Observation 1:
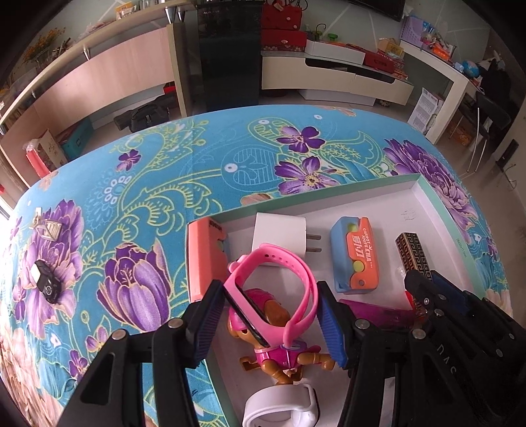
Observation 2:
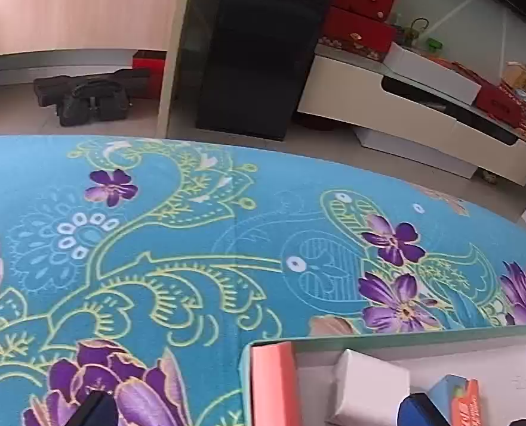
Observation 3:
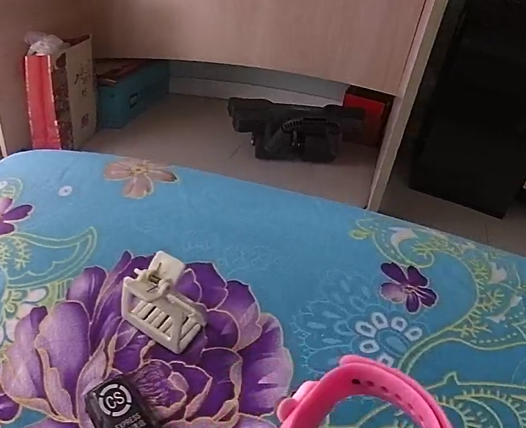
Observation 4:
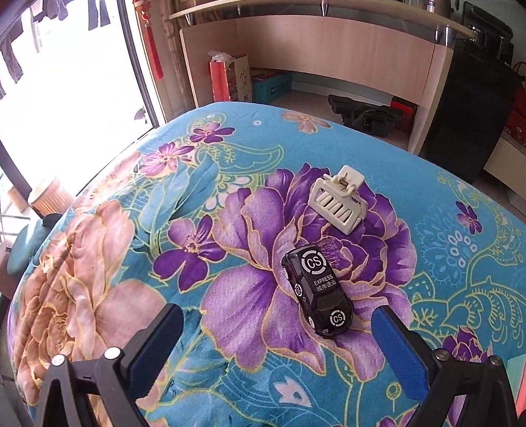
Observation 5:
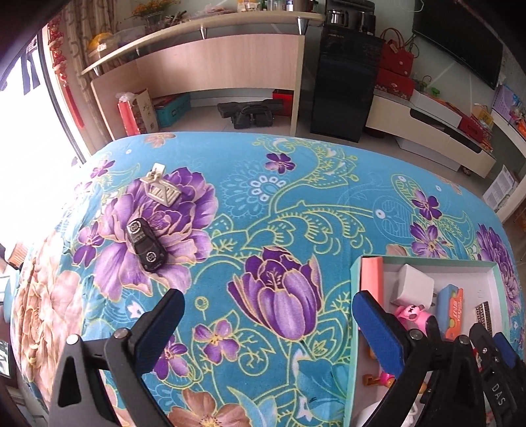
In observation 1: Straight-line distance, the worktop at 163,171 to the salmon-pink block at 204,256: 0.151 m.
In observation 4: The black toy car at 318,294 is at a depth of 0.141 m.
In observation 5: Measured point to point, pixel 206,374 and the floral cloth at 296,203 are 0.214 m apart.
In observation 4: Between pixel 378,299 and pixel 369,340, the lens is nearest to pixel 369,340.
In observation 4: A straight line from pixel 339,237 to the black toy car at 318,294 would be 0.073 m long.
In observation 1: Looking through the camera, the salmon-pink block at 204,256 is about 0.137 m away.
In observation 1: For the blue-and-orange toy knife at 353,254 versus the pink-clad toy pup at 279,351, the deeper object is the blue-and-orange toy knife.
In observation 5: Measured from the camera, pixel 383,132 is 1.145 m away.
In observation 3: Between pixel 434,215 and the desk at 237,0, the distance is 0.935 m.
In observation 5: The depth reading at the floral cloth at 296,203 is 0.246 m.
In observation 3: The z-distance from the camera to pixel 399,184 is 1.283 m.
